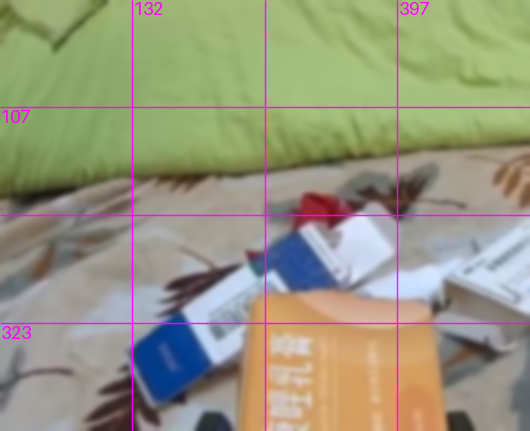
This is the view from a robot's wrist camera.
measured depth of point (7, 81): 0.539m.
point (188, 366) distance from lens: 0.224m.
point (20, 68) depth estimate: 0.542m.
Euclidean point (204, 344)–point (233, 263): 0.116m.
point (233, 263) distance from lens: 0.340m.
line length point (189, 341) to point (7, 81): 0.471m.
